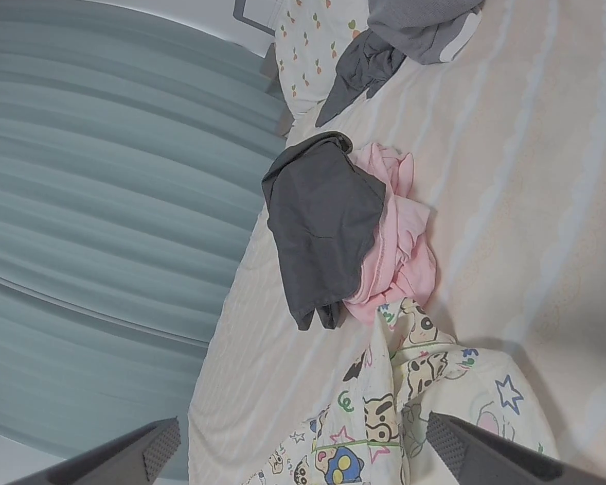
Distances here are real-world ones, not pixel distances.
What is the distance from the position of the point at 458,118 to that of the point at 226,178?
4.228ft

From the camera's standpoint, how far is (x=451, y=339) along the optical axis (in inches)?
7.54

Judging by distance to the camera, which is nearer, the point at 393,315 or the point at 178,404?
the point at 393,315

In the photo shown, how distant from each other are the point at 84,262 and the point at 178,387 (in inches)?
40.15

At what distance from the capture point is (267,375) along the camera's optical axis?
503mm

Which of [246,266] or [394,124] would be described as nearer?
[394,124]

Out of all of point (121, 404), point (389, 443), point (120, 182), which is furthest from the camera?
point (121, 404)

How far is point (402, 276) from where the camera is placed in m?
0.24

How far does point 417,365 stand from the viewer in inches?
7.01

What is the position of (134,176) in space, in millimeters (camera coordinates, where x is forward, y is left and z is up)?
(1256, 874, 373)

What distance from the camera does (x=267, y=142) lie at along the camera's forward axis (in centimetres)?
149.9

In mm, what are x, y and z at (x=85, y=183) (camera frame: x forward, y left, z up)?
(1173, 1147, 358)

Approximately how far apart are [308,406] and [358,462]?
15.5 centimetres

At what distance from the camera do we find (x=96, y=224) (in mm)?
1230

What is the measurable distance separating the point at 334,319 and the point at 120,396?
1931mm

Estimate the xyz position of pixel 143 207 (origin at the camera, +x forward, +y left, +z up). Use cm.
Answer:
(129.9, 84.6, 21.1)

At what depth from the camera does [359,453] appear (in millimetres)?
197

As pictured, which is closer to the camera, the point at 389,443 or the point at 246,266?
the point at 389,443

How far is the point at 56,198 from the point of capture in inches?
44.44

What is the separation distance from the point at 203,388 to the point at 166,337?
545 mm

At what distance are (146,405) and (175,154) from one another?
1.67 meters

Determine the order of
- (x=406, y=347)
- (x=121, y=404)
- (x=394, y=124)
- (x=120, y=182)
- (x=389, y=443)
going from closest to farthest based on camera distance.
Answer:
(x=389, y=443) < (x=406, y=347) < (x=394, y=124) < (x=120, y=182) < (x=121, y=404)

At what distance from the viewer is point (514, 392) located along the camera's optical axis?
12.9 cm
